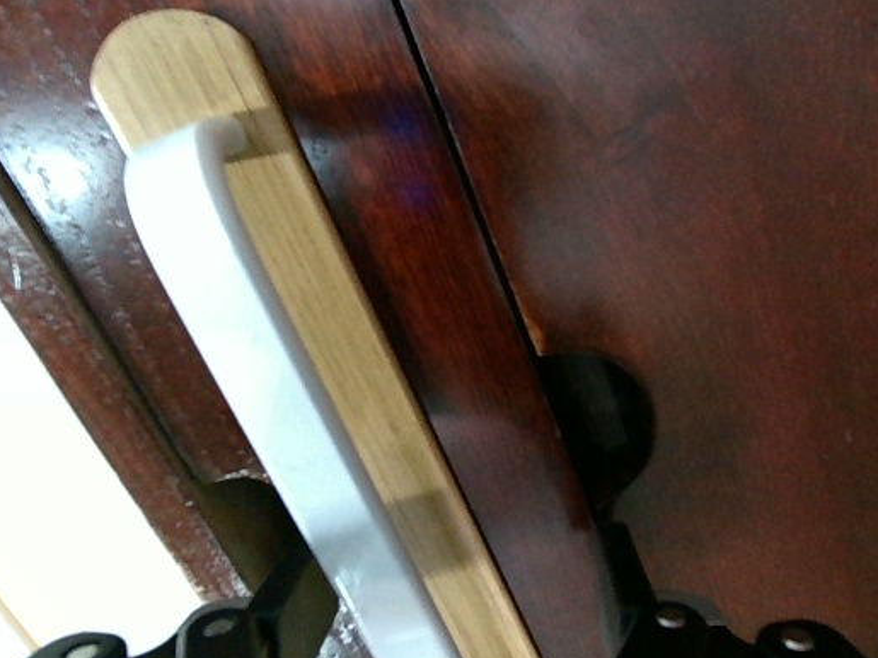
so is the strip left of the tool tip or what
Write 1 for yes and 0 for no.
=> 1
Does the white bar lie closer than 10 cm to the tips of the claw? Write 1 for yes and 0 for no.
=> 1
